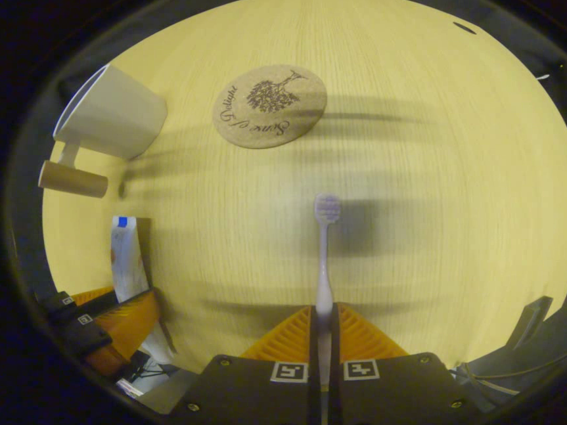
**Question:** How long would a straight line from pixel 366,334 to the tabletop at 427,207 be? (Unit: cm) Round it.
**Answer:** 12 centimetres.

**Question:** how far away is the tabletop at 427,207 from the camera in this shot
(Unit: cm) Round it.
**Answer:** 14 centimetres.

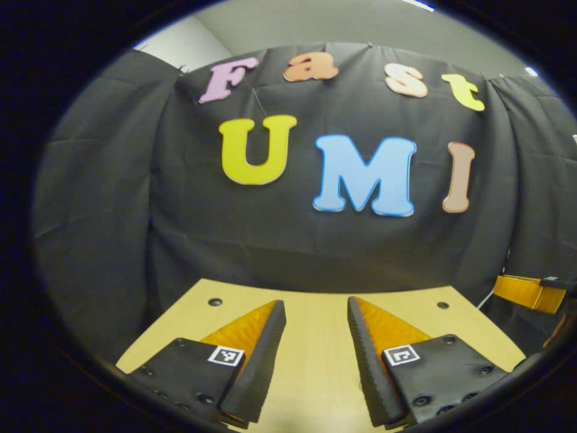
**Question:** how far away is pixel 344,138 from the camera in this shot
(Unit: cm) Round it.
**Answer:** 53 centimetres.

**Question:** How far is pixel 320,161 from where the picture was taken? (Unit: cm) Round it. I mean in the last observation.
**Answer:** 58 centimetres.

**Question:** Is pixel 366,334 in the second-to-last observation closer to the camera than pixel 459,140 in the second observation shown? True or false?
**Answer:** True.

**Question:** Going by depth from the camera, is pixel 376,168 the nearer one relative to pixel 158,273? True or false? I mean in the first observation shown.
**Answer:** True.

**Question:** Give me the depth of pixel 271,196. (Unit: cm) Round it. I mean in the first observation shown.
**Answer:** 17 centimetres.

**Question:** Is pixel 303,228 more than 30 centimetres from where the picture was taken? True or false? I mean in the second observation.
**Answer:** True.

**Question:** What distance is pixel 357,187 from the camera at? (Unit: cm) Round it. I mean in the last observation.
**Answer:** 55 centimetres.

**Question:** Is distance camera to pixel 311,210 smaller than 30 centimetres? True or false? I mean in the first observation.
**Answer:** True.

